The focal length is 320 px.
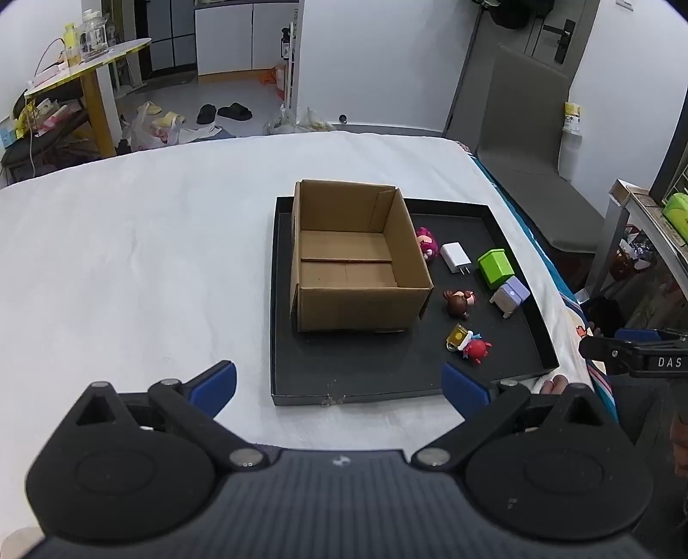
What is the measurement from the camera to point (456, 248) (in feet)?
1.673

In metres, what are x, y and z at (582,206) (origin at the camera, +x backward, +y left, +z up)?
(-0.806, -0.788, 0.262)

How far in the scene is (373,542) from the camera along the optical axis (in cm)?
3.8

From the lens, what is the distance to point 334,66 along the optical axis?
1.320m

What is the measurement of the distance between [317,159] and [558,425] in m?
0.696

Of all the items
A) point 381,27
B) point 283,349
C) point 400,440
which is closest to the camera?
point 400,440

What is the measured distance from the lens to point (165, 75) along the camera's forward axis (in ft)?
7.260

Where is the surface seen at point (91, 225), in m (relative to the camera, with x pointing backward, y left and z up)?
(-0.498, 0.499, 0.123)

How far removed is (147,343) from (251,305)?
157 mm

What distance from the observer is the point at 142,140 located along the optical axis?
1.227 meters

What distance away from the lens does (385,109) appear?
1.563 m

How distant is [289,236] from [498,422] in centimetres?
46.6

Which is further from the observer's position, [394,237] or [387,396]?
[394,237]

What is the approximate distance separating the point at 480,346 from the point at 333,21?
1504 millimetres

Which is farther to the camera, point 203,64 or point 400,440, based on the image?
point 203,64

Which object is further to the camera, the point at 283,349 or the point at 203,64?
the point at 203,64

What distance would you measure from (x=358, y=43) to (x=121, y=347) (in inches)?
61.86

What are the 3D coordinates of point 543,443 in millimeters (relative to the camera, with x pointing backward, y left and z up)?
(-56, -46, -35)

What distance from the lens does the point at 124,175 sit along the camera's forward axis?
601 millimetres

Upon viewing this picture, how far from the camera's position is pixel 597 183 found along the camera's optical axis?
79.0cm

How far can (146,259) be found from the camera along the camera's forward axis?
1.509 feet

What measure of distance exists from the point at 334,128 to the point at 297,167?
1.019 metres

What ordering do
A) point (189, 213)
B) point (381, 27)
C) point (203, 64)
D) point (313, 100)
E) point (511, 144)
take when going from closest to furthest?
point (189, 213), point (511, 144), point (381, 27), point (313, 100), point (203, 64)
